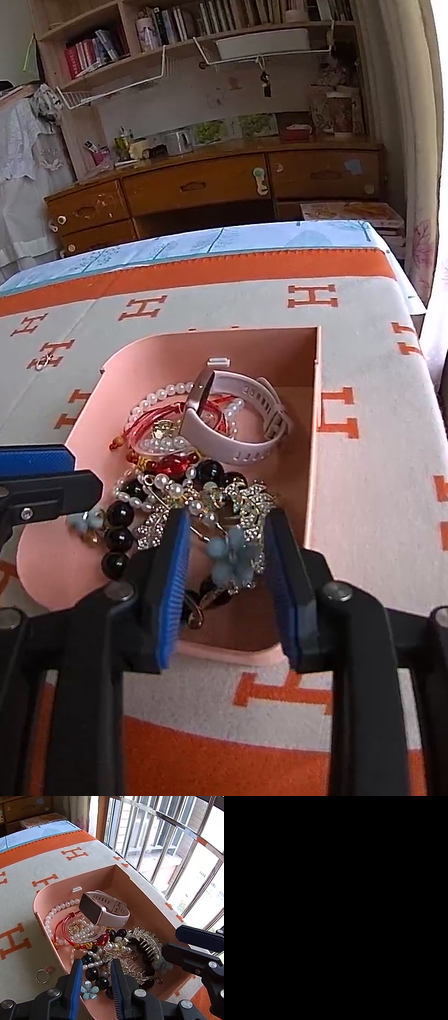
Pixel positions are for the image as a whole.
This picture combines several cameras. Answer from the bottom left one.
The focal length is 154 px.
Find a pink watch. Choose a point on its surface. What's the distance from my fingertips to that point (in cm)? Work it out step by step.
Where the fingertips would meet: pixel (93, 965), depth ≈ 13.1 cm
Pink watch: pixel (105, 909), depth ≈ 16.6 cm
Forward = object depth - fingertip depth = 16.6 - 13.1 = 3.5 cm
Right of the fingertips ≈ 1.2 cm
Down from the fingertips ≈ -5.2 cm
Total distance = sqrt(forward^2 + right^2 + down^2) = sqrt(3.5^2 + 1.2^2 + (-5.2)^2) = 6.4 cm
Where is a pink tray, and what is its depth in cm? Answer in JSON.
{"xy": [120, 880], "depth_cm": 21.7}
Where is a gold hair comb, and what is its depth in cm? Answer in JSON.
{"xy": [154, 944], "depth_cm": 17.1}
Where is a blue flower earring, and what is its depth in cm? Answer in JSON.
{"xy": [90, 992], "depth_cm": 14.6}
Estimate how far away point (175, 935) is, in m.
0.146
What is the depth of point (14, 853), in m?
0.303
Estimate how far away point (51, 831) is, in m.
0.376
